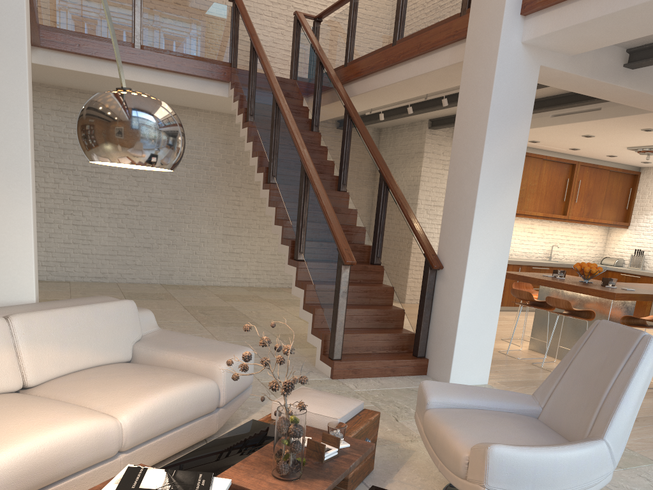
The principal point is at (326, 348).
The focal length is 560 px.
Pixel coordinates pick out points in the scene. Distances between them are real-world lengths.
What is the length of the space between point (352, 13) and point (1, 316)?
6.07 metres

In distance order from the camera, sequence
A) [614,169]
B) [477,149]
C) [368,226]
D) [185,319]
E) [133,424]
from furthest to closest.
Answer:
[614,169], [185,319], [368,226], [477,149], [133,424]

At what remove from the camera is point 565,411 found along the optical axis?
115 inches

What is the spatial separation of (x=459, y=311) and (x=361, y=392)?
1.14 metres

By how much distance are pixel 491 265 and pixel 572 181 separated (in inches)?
251

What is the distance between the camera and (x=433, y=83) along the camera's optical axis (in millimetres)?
5953

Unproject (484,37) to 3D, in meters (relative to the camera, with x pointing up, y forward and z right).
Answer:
(2.51, 4.50, 1.28)

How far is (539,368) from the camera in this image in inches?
236

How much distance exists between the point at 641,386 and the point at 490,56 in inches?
123

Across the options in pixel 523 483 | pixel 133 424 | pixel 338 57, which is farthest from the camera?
pixel 338 57

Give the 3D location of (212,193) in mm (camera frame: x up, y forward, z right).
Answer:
(2631, 9402, -1936)

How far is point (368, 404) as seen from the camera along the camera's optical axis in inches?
170

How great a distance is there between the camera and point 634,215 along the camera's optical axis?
35.5 feet

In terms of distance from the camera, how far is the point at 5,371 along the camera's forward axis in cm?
279

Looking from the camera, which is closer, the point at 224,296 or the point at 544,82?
the point at 544,82

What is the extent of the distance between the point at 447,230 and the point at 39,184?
6.50 meters

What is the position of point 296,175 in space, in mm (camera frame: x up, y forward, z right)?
(1765, 5677, -303)

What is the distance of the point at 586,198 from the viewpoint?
405 inches

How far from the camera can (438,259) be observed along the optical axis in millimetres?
5073

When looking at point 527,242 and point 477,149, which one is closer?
point 477,149

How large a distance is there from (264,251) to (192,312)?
10.2 ft

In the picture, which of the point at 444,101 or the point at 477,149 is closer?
the point at 477,149

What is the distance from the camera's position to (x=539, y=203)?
390 inches
